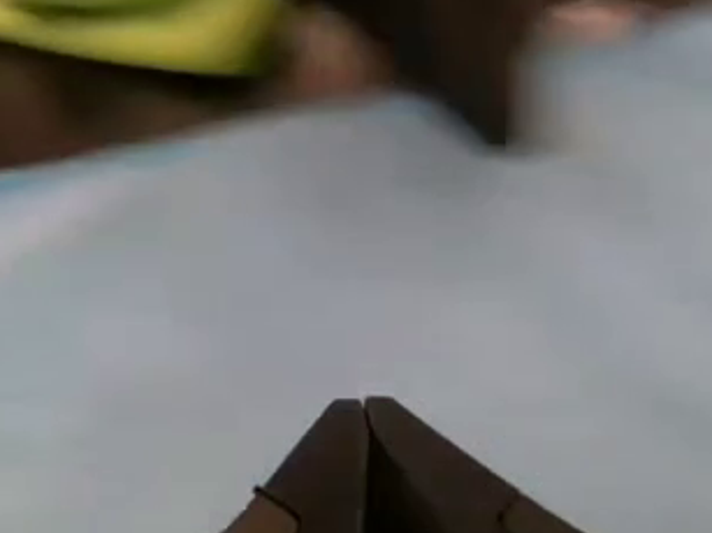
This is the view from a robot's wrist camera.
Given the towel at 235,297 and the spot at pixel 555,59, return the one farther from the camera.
spot at pixel 555,59
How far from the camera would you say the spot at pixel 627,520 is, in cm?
15
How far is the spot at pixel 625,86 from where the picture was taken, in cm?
23
